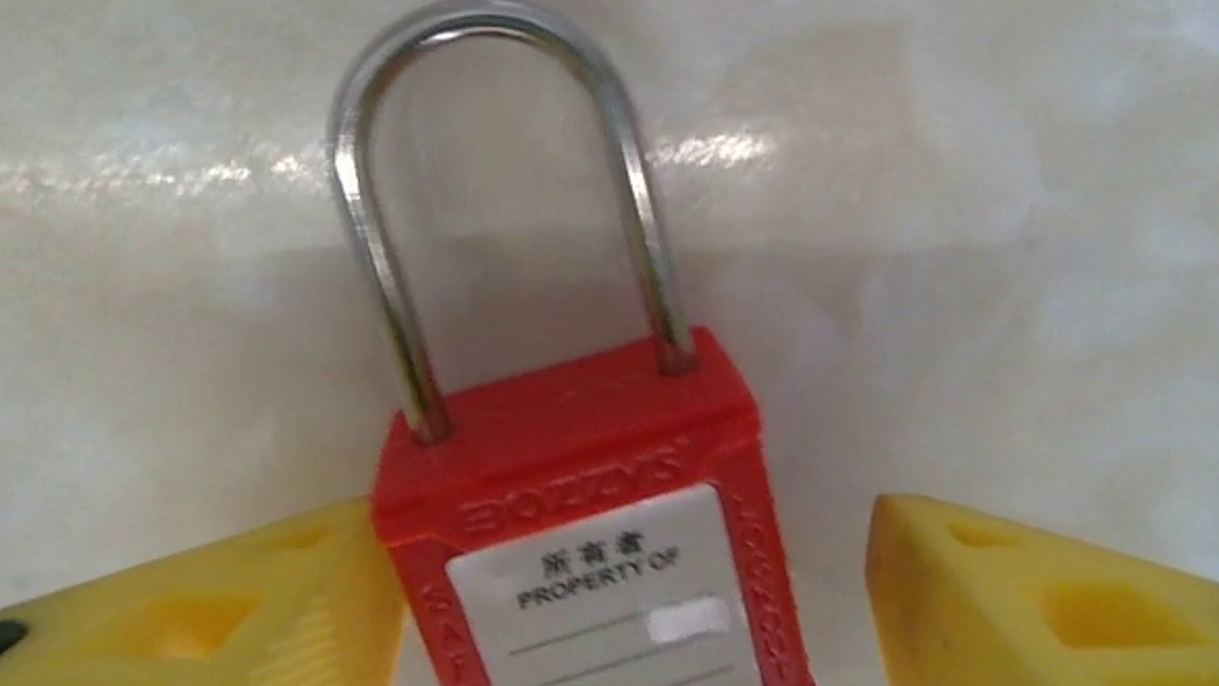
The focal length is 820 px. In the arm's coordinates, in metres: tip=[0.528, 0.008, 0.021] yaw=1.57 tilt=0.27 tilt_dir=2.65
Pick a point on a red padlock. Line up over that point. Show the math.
Red padlock: at (593, 551)
Going straight down, the gripper lands at: (640, 535)
Error right in the image ≈ -0.006 m
Error up in the image ≈ 0.005 m
Image right, in the arm's axes = (cos(yaw), sin(yaw)) = (cos(1.57), sin(1.57)) = (0.001, 1.000)
Image up, in the arm's axes = (-sin(yaw), cos(yaw)) = (-1.000, 0.001)
Move = error right * image right + error up * image up = -0.006 * (0.001, 1.000) + 0.005 * (-1.000, 0.001) = (-0.005, -0.006) m
Target = tip + move = (0.528, 0.008) + (-0.005, -0.006) = (0.523, 0.002) m
Length of the move = sqrt((-0.005)^2 + (-0.006)^2) = 0.008 m
Lined up already (within 0.02 m)? 0.008 < 0.02, so yes
